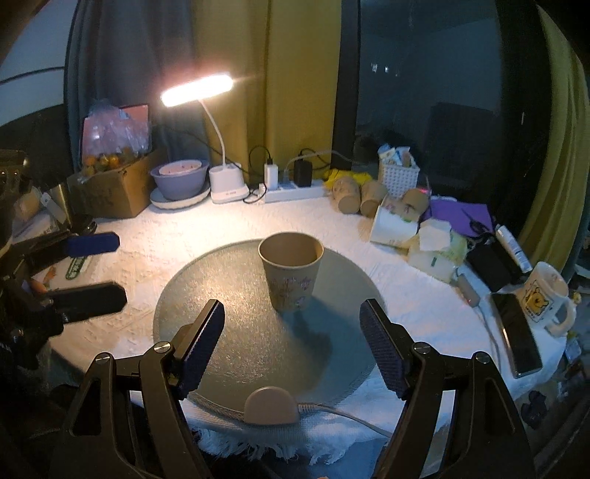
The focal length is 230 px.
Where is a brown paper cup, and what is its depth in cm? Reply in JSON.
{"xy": [291, 272], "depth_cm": 22.9}
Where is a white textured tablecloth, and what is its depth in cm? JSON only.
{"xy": [148, 258], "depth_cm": 35.8}
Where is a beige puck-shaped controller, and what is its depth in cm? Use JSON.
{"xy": [272, 405], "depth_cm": 16.9}
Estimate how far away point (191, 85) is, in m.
0.334
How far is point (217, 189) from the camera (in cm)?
58.1
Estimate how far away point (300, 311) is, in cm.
28.1
